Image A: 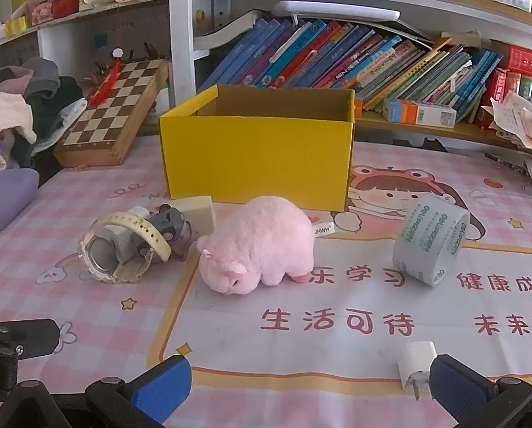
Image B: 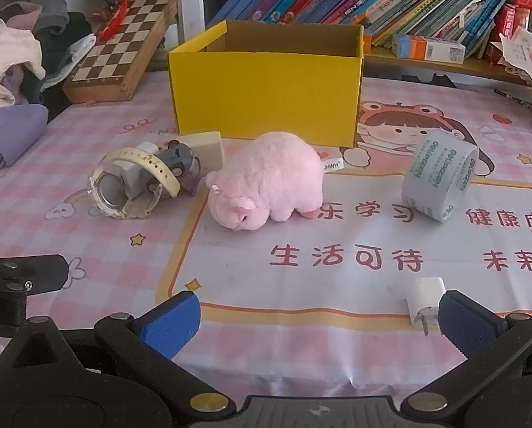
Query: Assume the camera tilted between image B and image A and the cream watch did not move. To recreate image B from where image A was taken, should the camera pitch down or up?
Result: down
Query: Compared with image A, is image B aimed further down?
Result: yes
